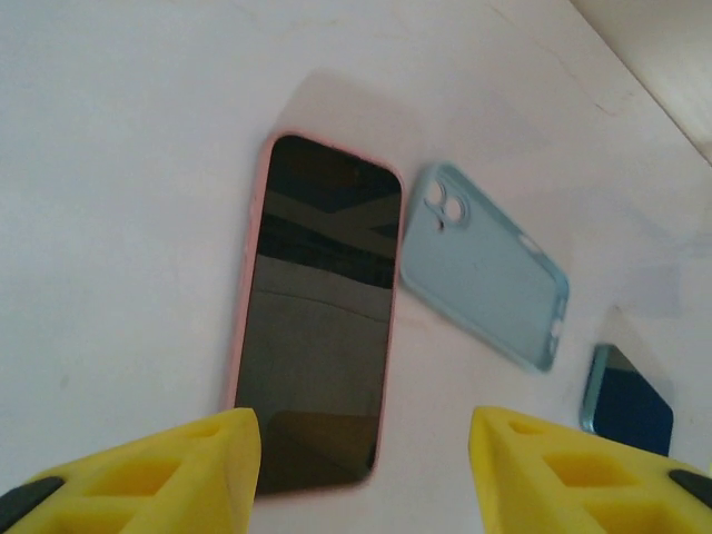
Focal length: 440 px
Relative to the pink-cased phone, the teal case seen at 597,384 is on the right in the image.
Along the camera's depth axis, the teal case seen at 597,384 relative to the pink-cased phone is farther.
